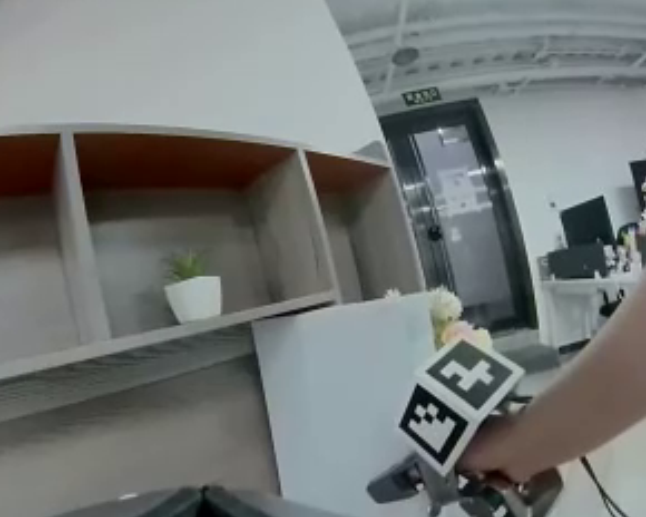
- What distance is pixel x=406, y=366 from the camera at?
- 34.8 cm
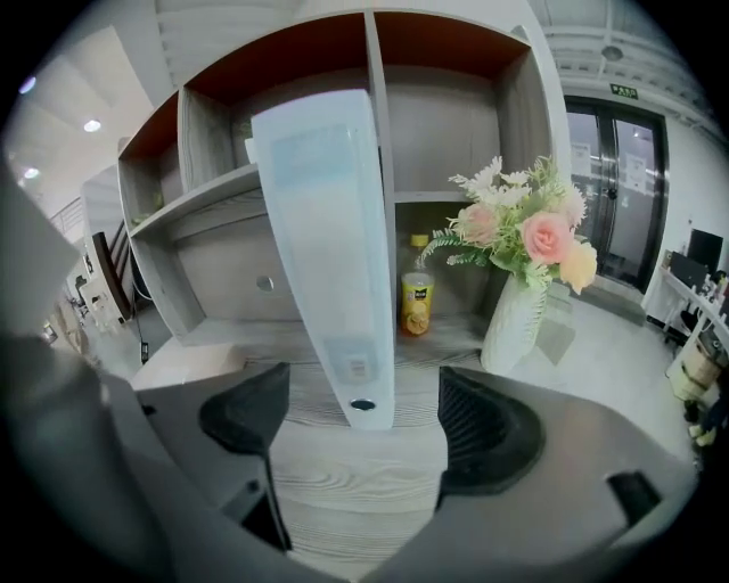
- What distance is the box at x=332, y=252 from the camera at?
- 9.0 cm
